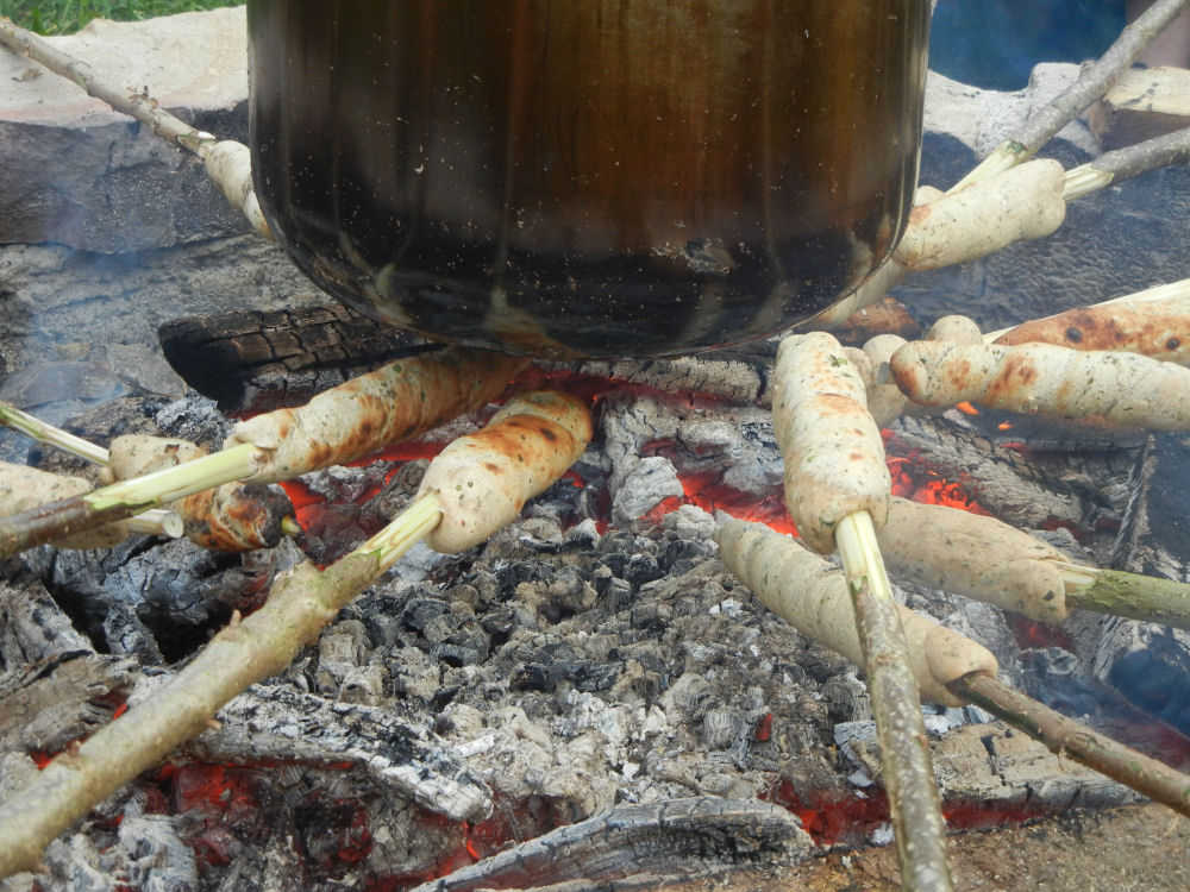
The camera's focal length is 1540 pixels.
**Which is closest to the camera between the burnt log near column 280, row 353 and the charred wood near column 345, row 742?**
The charred wood

